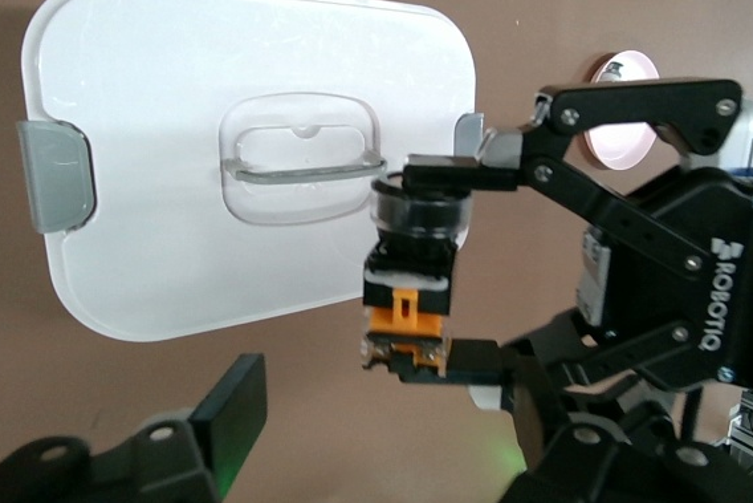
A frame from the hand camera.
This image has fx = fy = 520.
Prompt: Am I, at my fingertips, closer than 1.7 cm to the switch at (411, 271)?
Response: Nope.

